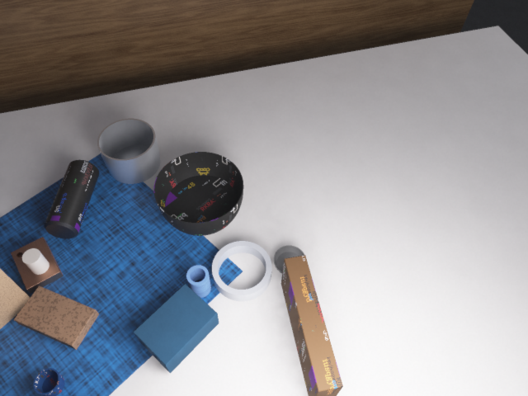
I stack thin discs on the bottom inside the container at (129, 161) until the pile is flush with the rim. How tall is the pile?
66 millimeters
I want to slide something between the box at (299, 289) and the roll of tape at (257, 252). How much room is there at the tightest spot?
17 millimeters
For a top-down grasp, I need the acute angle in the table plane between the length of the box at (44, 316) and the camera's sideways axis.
22°
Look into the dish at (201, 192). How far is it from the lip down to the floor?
54 millimeters
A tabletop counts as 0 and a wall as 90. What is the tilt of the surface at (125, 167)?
89°
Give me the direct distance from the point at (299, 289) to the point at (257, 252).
127 millimeters
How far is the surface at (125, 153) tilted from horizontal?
1°
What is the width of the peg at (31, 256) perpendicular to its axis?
26 millimeters
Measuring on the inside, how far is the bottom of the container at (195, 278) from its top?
40 millimeters
